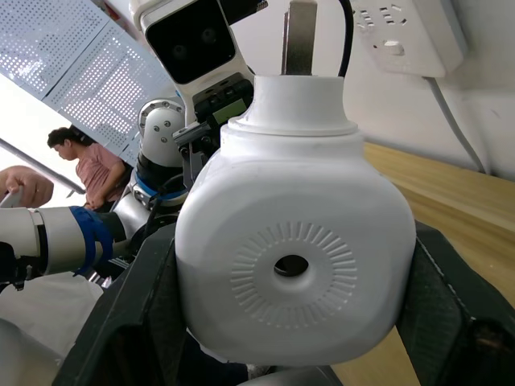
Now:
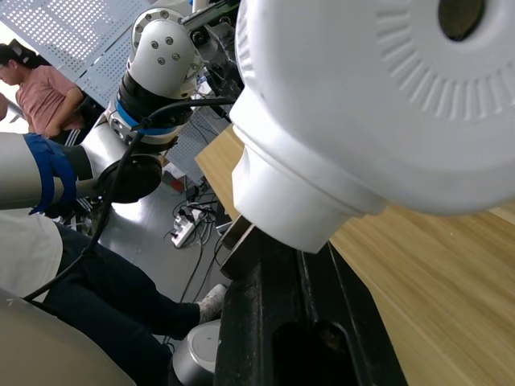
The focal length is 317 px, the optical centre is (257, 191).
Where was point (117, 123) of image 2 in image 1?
[139, 193]
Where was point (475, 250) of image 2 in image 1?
[513, 284]
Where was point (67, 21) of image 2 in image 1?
[112, 105]
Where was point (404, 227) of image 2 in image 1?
hidden
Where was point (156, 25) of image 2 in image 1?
[157, 112]
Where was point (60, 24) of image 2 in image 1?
[107, 108]
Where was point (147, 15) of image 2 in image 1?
[151, 104]
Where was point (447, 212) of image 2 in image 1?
moved
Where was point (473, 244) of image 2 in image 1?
[510, 277]
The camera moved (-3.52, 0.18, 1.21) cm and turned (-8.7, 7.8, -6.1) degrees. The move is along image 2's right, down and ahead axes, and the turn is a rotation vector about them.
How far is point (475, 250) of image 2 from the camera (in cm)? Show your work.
In image 1: (513, 284)
Lens distortion: small
Without the rotation = (513, 284) rotated by (8.7, -7.8, 6.1) degrees = (434, 249)
Shift in x = 434 - 475 = -41 px
Pixels from centre = 434 - 257 = 177 px
Depth = (focal length × move right - pixels from centre × move ahead) / shift = (317 × (-3.52) - 177 × 1.21) / (-41) = (-1115.84 - 214.17) / (-41) = -1330.01 / (-41) = 32.4 cm
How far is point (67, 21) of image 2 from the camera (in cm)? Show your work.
In image 1: (112, 105)
Lens distortion: small
Without the rotation = (112, 105) rotated by (8.7, -7.8, 6.1) degrees = (59, 21)
Shift in x = 59 - 67 = -8 px, too small to triangulate
Estimated depth ≈ 113.8 cm
